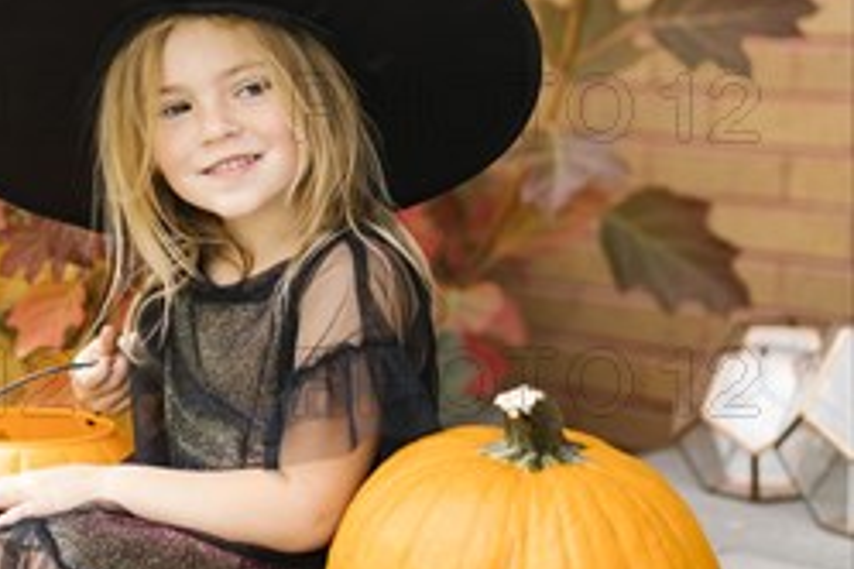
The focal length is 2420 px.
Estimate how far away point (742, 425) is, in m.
3.91
